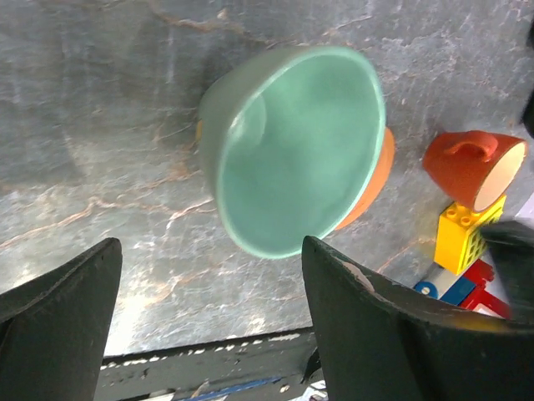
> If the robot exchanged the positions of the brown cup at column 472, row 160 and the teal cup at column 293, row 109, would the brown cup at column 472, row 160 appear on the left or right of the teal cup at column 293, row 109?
left
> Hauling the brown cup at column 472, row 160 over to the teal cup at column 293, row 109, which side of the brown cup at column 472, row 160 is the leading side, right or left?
left
